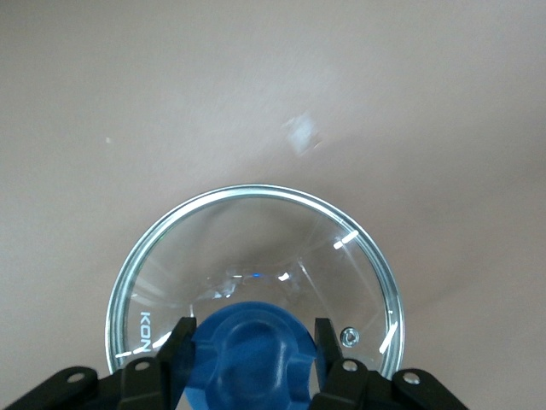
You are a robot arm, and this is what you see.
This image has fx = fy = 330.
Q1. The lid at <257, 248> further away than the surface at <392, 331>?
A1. yes

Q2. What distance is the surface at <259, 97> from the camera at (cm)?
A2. approx. 27.8 centimetres

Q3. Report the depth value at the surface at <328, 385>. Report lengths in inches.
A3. approx. 4.0 inches

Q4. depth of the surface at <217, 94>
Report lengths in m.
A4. approx. 0.277 metres

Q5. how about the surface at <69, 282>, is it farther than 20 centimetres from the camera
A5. yes

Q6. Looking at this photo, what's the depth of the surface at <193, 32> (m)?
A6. approx. 0.268 metres

